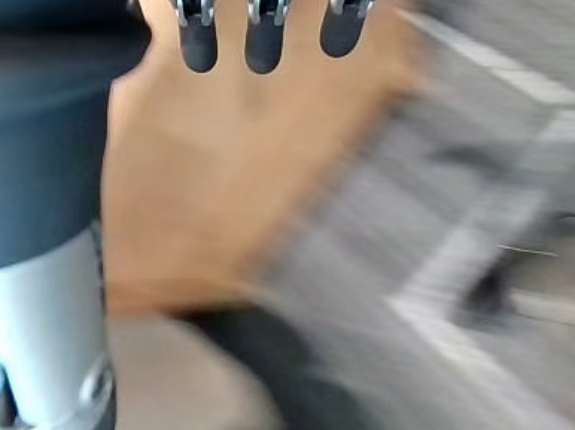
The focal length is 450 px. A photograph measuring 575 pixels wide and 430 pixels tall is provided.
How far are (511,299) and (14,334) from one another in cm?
55.7

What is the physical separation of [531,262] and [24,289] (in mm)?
562

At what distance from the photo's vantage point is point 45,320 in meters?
0.083

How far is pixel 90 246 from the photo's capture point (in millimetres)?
87

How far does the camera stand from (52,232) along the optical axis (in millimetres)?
75

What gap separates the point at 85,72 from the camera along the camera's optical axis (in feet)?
0.186

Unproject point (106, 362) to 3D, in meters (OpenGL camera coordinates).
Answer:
(-0.050, -0.040, -0.122)

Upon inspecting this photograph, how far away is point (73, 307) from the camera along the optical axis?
0.291 ft

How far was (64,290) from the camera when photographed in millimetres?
83

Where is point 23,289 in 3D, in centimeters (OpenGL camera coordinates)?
(-4.7, -1.3, -7.7)

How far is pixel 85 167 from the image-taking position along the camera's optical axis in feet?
0.236

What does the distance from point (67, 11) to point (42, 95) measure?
1.1 centimetres

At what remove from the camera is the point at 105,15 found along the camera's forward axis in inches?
2.22

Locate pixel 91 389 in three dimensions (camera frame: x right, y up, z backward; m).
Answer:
(-0.052, -0.046, -0.118)

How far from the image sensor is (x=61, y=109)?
0.197 feet

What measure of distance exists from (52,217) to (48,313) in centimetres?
2.1
